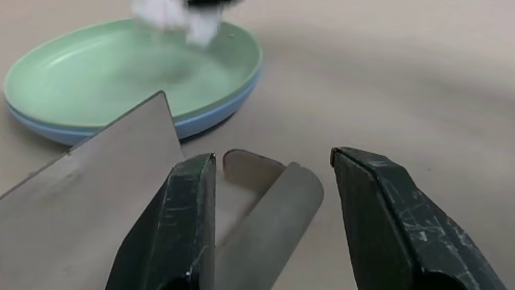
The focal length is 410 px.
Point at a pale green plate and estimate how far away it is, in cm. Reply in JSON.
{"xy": [86, 76], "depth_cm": 34.9}
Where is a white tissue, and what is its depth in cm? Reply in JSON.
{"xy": [158, 5], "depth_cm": 28.2}
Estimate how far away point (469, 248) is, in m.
0.064
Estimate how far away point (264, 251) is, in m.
0.179
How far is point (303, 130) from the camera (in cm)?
28.2
